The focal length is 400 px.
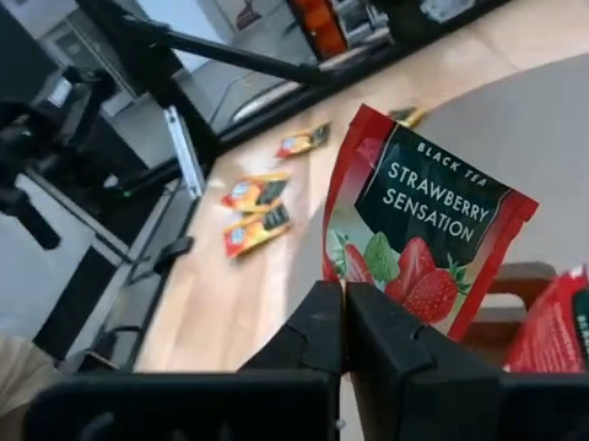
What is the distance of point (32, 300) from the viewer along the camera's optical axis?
7.553 feet

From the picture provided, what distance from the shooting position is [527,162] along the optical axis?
0.952 feet

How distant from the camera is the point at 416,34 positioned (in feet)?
1.790

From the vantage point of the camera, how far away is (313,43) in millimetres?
2470

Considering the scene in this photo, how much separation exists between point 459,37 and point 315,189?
0.960 feet

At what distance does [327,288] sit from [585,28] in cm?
43.3

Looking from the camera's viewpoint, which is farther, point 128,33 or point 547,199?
point 128,33

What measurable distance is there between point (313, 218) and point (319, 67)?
31.8 cm

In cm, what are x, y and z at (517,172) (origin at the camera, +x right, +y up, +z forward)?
(16.4, 3.6, 28.8)

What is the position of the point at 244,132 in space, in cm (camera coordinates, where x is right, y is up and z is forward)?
(-8.2, 14.5, 66.0)

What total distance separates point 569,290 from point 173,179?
713 millimetres

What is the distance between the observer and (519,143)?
1.010 feet

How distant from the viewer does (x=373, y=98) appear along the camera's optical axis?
0.512 meters

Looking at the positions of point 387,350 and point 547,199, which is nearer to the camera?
point 387,350

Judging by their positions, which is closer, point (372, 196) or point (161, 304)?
point (372, 196)

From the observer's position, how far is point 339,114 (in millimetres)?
537

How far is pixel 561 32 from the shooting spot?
1.279 ft

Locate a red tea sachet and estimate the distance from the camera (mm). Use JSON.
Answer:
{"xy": [423, 245], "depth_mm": 126}
